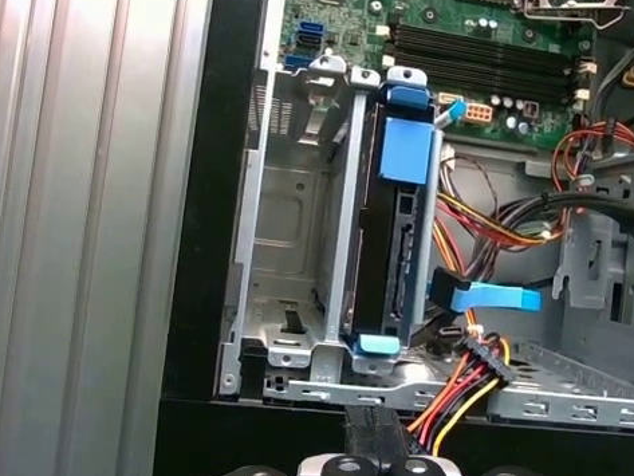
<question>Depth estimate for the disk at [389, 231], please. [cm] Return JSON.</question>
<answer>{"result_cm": 22.7}</answer>
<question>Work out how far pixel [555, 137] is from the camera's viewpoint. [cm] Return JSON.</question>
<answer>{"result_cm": 37.4}</answer>
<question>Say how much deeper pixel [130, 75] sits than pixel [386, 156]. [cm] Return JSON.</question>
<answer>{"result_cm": 14.7}</answer>
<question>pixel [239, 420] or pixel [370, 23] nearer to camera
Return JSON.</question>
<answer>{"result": "pixel [239, 420]"}</answer>
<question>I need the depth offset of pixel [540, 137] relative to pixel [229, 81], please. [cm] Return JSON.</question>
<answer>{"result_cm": 17.3}</answer>
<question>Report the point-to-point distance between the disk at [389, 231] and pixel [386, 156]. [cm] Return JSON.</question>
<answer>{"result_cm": 3.2}</answer>
